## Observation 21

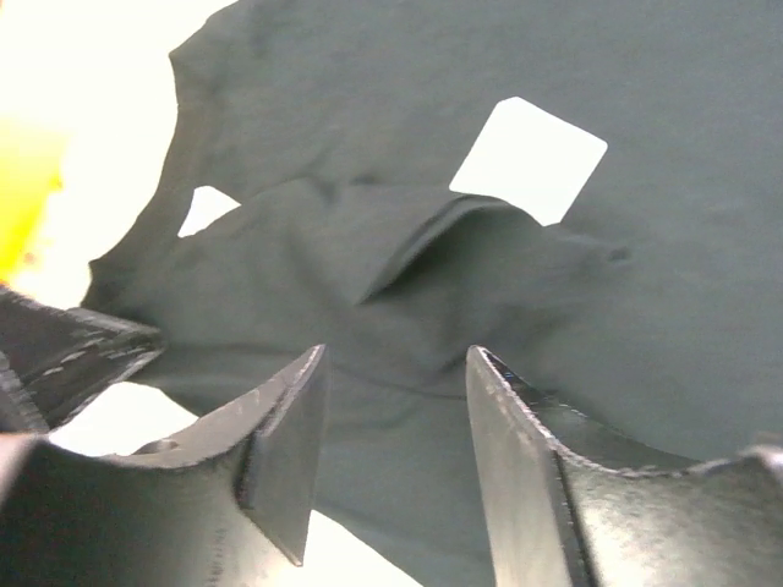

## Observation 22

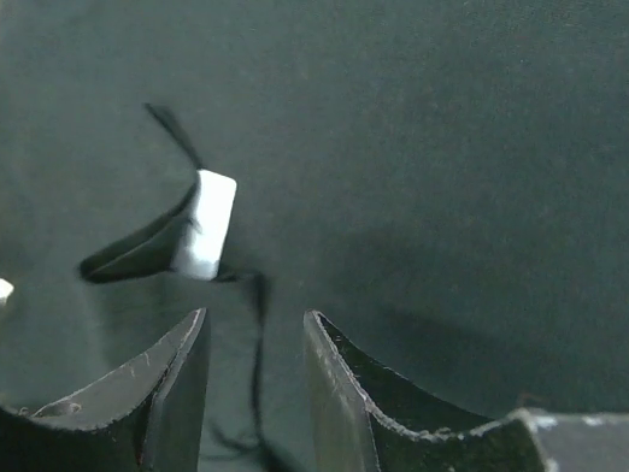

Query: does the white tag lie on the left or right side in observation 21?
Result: right
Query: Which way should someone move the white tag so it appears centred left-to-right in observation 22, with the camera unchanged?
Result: right
